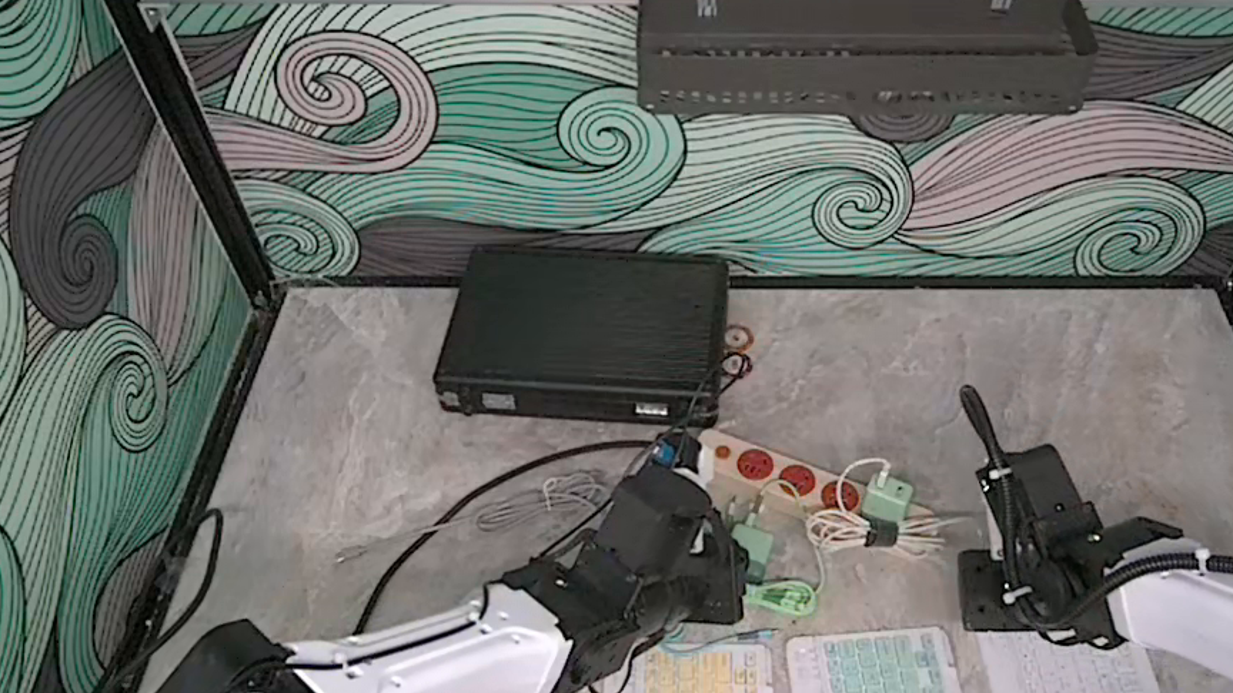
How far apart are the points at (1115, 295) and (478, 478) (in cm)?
76.5
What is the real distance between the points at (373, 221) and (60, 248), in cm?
36.0
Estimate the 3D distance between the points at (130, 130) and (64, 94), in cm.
11.0
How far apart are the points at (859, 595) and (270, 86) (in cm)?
79.0
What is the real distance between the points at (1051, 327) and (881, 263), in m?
0.213
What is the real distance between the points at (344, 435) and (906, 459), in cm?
59.2
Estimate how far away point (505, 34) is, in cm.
103.6
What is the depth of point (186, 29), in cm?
102.5
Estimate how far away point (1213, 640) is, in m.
0.579
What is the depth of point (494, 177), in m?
1.176
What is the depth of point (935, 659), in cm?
93.0
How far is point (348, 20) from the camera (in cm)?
102.4
